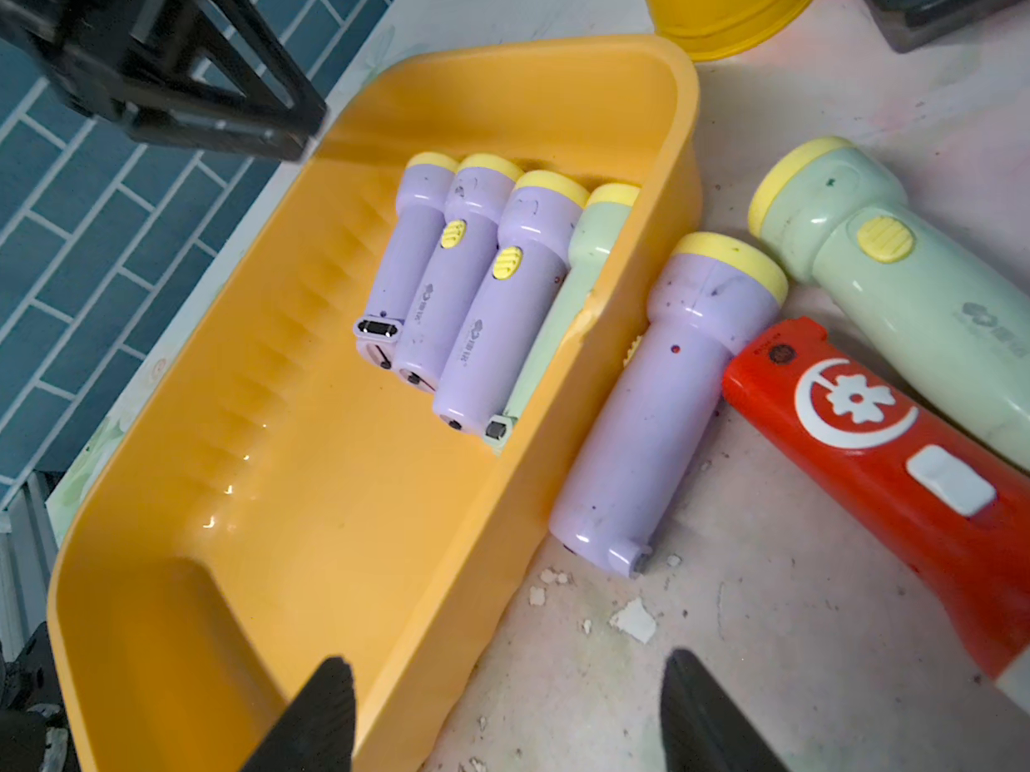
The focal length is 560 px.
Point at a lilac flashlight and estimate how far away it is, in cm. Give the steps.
Location: (720, 289)
Opposite edges: (578, 554), (746, 243)
Span in pixels = √((746 − 578)² + (554 − 243)²) = 353 px
Actual span ≈ 12.0 cm
Depth = focal length × actual span ÷ span in pixels = 560 × 12.0 ÷ 353 = 19.0 cm
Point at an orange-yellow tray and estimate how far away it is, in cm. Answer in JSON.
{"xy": [298, 526], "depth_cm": 31.9}
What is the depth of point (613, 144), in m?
0.293
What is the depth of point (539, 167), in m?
0.337
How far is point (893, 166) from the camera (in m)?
0.233
